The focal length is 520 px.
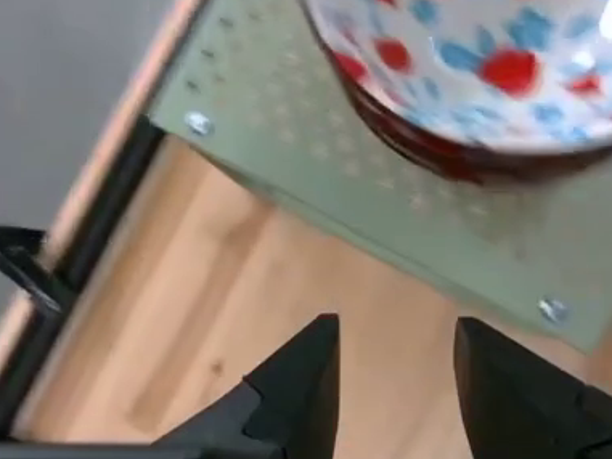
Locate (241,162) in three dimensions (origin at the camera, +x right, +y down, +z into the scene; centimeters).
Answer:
(-2.7, -2.8, 22.9)

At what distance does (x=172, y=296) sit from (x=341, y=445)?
0.156m

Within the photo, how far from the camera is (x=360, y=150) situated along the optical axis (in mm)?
222

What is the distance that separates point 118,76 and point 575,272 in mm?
1296

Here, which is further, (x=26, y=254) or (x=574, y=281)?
(x=26, y=254)

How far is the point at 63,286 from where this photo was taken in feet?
1.214

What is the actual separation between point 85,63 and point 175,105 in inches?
48.78

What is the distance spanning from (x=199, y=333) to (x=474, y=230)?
0.226 metres

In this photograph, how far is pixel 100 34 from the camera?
133.3cm

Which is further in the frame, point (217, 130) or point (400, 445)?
point (400, 445)

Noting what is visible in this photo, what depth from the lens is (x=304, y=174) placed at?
0.736ft

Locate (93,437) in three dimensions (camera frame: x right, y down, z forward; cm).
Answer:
(-14.8, 14.7, 37.4)

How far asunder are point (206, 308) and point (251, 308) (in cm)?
3.2

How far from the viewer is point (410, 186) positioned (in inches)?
8.51

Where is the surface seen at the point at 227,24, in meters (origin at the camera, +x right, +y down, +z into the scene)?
(-0.034, -0.090, 0.237)

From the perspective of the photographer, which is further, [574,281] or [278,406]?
[574,281]

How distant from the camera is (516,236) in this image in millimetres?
206

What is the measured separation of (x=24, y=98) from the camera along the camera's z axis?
135.0 centimetres

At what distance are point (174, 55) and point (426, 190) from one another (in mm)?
244

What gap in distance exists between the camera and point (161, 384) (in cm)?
37.0

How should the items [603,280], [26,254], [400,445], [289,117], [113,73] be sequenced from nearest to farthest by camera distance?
[603,280] < [289,117] < [400,445] < [26,254] < [113,73]

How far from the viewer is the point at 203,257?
374mm

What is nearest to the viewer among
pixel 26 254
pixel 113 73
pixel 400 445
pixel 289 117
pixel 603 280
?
pixel 603 280
